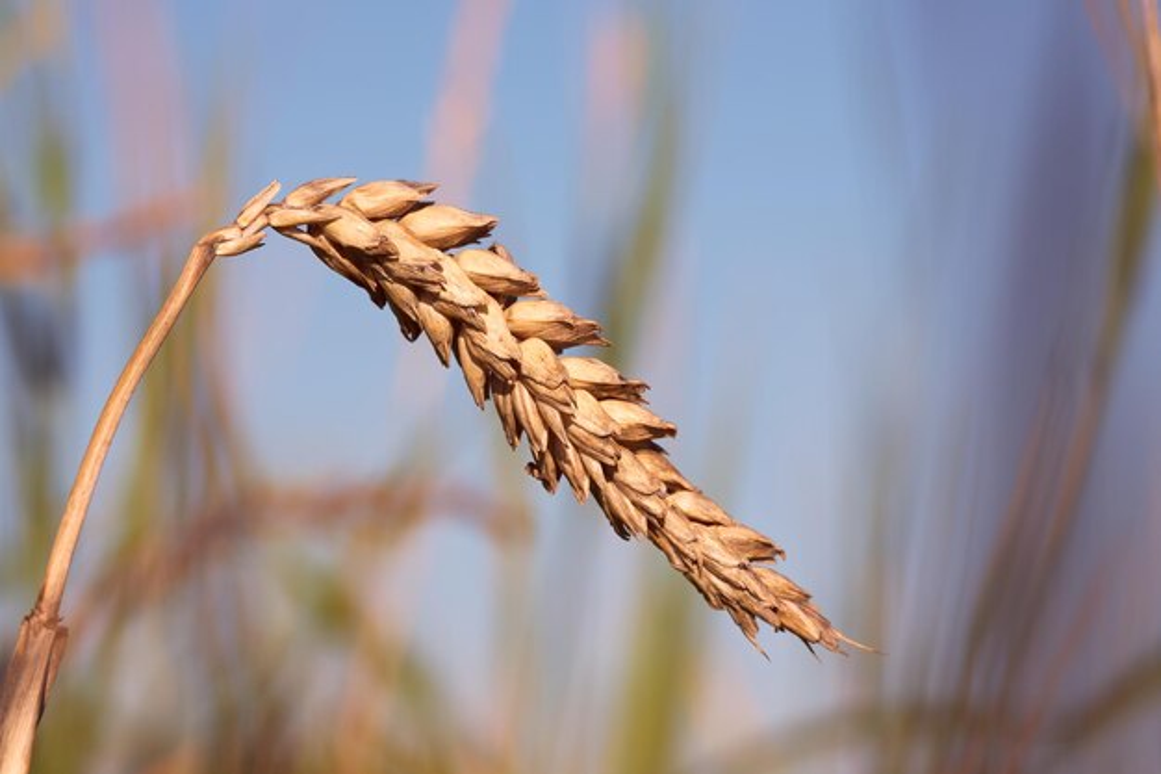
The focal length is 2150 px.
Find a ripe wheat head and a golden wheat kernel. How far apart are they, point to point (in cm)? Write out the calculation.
Ripe wheat head: pixel (536, 379), depth ≈ 23.9 cm
Golden wheat kernel: pixel (447, 225), depth ≈ 24.5 cm
Difference in the image plane ≈ 2.0 cm
Depth difference = 24.5 − 23.9 = 0.6 cm
Distance = √(difference in the image plane² + depth difference²) = √(2.0² + 0.6²) = 2.1 cm
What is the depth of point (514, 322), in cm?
24.4
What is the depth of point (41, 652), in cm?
23.2
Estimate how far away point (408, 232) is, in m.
0.246
